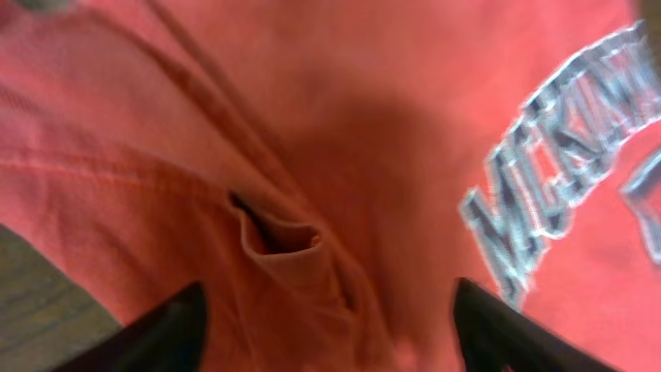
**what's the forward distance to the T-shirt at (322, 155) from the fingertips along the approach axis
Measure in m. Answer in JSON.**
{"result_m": 0.043}

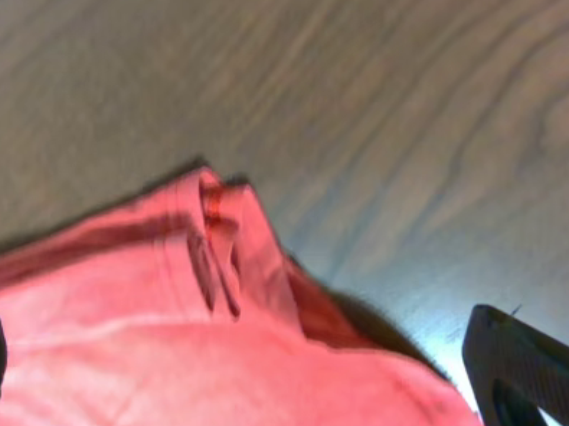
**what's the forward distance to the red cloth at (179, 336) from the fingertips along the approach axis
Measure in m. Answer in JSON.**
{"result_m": 0.127}

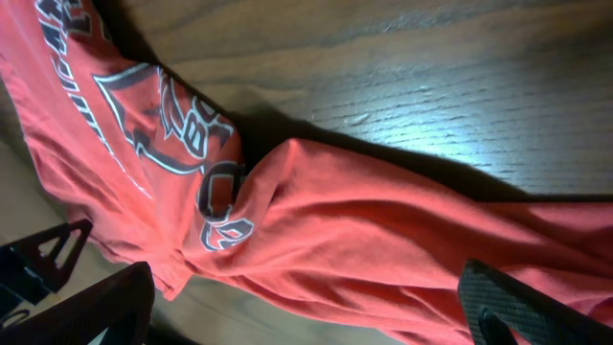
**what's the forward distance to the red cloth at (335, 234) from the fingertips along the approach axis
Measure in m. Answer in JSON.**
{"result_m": 0.080}

